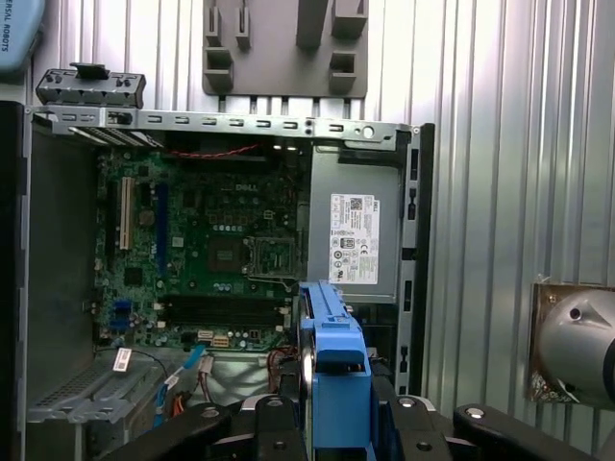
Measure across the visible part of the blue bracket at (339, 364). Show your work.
True size ≈ 1.9 cm
Opposite edges: (316, 367), (368, 362)
Size in pixels = √((368 − 316)² + (367 − 362)²) = 52 px
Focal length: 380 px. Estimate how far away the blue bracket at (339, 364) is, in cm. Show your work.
Distance = focal length × true size / size in pixels = 380 × 1.9 / 52 = 13.9 cm
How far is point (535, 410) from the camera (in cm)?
50.6
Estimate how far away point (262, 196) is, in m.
0.466
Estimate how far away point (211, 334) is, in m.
0.462
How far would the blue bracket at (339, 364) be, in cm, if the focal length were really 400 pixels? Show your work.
Distance = focal length × true size / size in pixels = 400 × 1.9 / 52 = 14.6 cm
